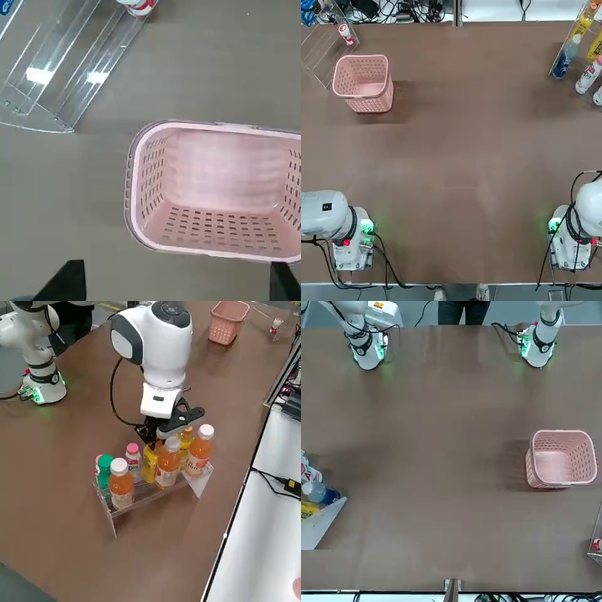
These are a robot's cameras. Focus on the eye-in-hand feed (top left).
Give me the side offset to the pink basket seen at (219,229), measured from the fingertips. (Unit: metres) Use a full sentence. In the left-right direction, the pink basket seen at (219,229) is displaced from the claw by 0.04 metres right.
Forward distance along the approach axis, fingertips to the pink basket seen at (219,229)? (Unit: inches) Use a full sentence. Looking down the gripper's axis, the fingertips are behind the pink basket seen at (219,229) by 15 inches.
